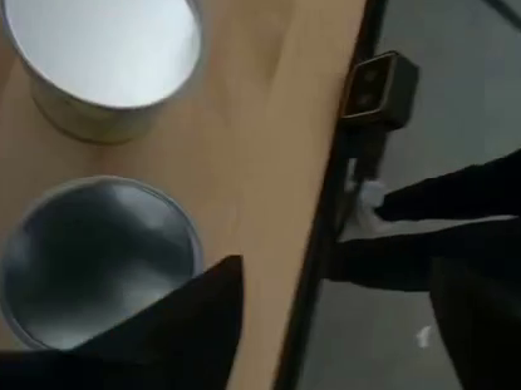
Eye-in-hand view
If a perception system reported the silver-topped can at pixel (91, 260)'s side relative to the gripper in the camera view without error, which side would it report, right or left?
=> Left.
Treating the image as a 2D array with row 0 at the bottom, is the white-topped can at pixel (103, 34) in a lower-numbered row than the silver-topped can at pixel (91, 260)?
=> No.
